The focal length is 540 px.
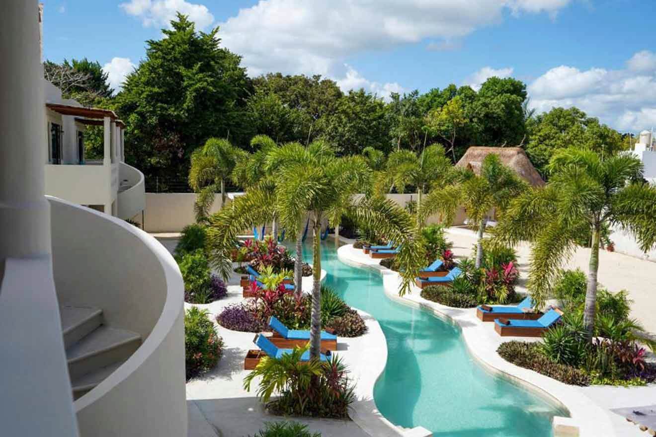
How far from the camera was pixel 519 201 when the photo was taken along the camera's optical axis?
36.7 feet

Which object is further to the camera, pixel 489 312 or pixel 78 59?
pixel 78 59

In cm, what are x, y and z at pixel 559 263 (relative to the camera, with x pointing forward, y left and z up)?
(1042, -445, -87)

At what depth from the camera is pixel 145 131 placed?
27672 millimetres

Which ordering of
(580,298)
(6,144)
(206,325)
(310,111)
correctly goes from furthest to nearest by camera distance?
(310,111), (580,298), (206,325), (6,144)

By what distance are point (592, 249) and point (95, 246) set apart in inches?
344

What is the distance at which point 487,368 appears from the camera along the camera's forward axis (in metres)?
10.7

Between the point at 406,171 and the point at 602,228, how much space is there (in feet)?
34.9

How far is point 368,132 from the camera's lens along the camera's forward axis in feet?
115

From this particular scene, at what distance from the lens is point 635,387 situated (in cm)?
959

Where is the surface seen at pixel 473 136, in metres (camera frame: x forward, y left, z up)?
(41.72, -11.19, 6.33)

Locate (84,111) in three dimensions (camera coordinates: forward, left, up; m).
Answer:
(14.05, 6.32, 2.78)

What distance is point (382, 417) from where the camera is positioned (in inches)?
324

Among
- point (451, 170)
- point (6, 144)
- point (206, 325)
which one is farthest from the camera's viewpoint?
point (451, 170)

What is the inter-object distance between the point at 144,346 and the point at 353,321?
27.9 ft

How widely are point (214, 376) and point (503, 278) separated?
886 cm

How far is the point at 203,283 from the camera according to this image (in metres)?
14.4

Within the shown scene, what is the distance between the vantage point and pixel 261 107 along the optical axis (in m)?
33.6

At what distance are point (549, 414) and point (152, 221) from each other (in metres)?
20.5

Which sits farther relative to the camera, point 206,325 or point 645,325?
point 645,325

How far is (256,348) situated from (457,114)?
33352 millimetres

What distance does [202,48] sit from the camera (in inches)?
1133

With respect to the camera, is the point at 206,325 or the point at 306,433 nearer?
the point at 306,433
